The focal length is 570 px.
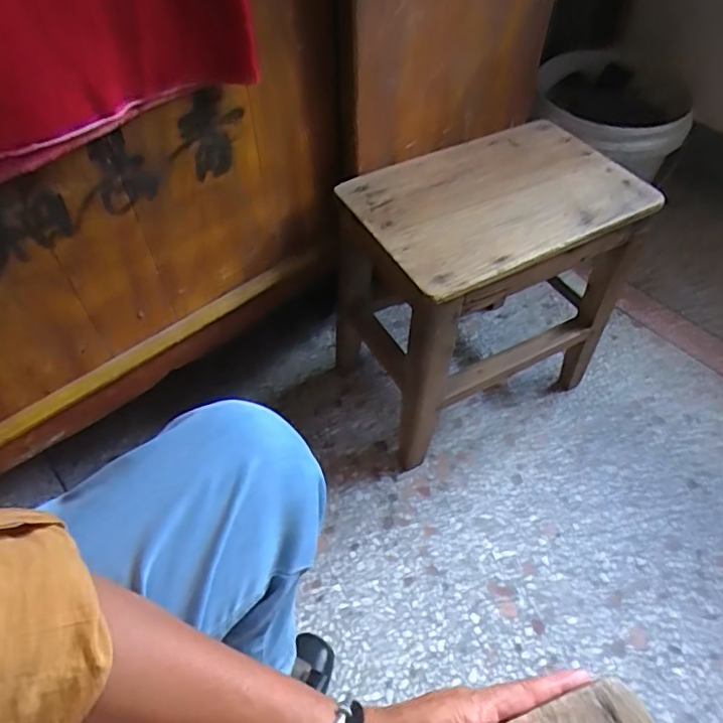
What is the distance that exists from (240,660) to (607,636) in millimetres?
539

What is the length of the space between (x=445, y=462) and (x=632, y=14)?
3.132 feet

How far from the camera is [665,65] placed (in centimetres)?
112.0

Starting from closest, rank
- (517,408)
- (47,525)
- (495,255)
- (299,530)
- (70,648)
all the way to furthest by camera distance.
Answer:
(70,648) → (47,525) → (299,530) → (495,255) → (517,408)

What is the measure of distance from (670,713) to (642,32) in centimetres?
114.6

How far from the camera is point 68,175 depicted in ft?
1.534

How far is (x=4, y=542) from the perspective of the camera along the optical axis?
0.298 metres

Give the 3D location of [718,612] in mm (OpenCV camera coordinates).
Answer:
(436, 307, 703)

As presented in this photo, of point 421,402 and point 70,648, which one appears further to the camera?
point 421,402

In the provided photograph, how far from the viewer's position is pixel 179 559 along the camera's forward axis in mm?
344

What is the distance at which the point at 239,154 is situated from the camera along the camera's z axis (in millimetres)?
588

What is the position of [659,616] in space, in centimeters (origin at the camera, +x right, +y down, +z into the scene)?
(36.0, 30.9, 69.5)

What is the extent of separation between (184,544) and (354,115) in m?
0.477

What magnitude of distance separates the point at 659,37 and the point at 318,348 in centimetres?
89.5

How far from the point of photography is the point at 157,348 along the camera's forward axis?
64.8 centimetres

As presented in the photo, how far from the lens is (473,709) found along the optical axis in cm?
32.5

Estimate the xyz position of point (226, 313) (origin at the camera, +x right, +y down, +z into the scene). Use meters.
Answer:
(-0.163, -0.057, 0.690)

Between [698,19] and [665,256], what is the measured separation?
0.439 m

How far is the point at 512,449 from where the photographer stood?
0.839 m

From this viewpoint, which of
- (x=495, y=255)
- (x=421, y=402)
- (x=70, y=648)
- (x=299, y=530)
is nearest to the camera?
(x=70, y=648)

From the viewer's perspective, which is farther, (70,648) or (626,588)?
(626,588)

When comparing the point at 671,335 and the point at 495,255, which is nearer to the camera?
the point at 495,255

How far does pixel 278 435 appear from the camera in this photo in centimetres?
39.0
